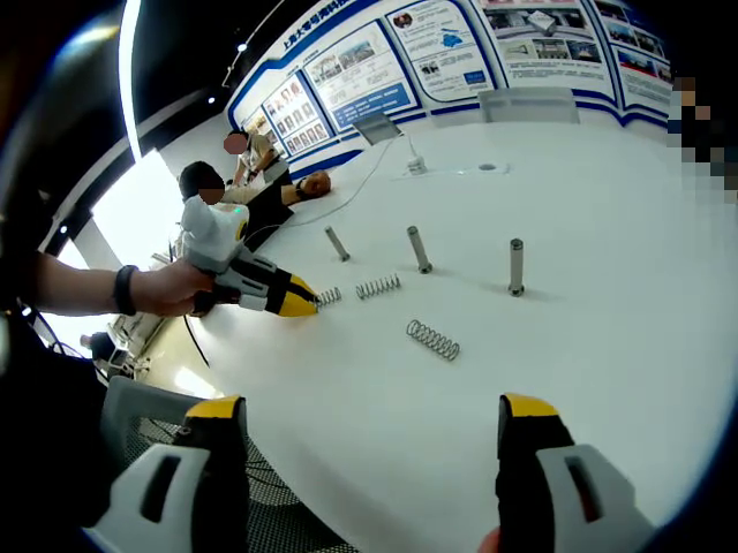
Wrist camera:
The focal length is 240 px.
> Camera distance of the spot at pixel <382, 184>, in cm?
About 56.0 centimetres from the camera.
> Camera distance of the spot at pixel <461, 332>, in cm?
About 20.3 centimetres from the camera.
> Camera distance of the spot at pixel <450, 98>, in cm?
About 156.6 centimetres from the camera.
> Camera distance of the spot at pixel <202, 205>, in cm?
About 18.8 centimetres from the camera.
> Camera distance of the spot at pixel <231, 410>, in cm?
About 8.9 centimetres from the camera.
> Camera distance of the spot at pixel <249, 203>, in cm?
About 55.5 centimetres from the camera.
